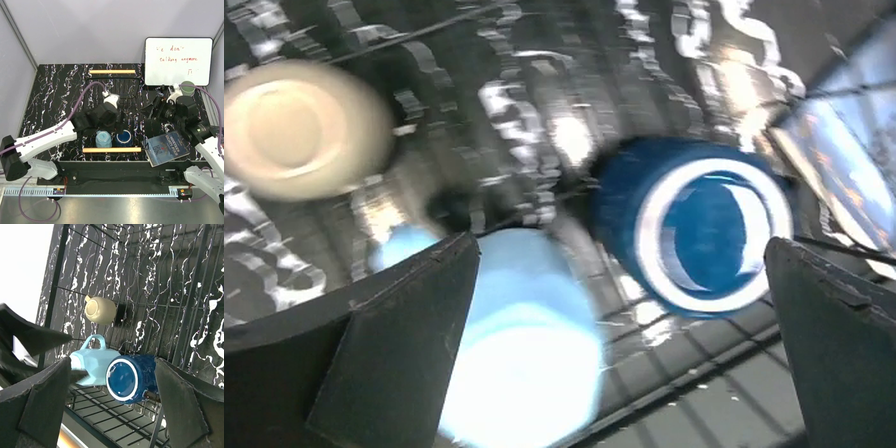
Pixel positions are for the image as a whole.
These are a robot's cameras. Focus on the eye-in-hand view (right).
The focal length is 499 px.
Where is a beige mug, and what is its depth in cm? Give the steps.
Location: (297, 132)
Edge pixels: (307, 61), (307, 199)
Apparent size = 199 - 61 = 138 px
Physical size: about 6.1 cm
Depth = focal length * physical size / apparent size = 499 * 6.1 / 138 = 22.1 cm
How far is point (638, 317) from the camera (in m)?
0.337
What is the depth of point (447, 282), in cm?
12.3
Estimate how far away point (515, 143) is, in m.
0.307
